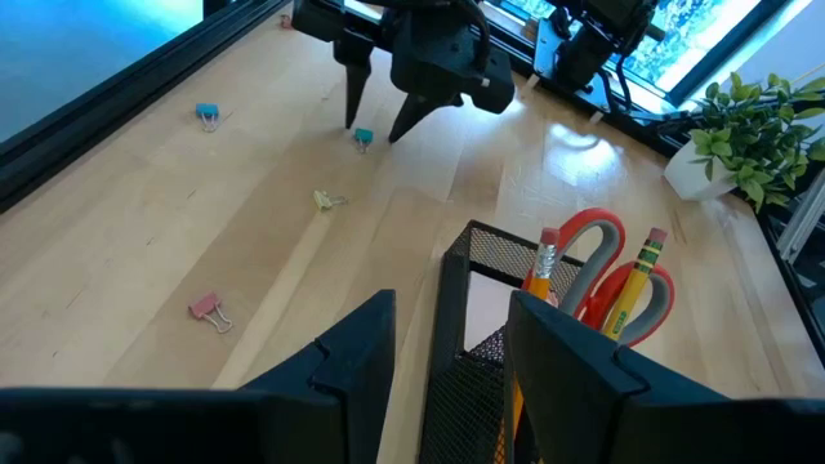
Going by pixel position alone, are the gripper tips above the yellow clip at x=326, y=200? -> No.
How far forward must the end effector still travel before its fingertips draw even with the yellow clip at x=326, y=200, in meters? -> 0.216 m.
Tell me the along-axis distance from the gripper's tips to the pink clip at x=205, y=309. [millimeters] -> 116 mm.
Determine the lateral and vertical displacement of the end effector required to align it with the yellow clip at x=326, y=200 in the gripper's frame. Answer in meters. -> 0.080 m to the left, then 0.029 m down.
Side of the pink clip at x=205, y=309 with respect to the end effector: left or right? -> Left.
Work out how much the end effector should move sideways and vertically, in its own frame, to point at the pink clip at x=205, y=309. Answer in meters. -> 0.134 m to the left, then 0.068 m down.
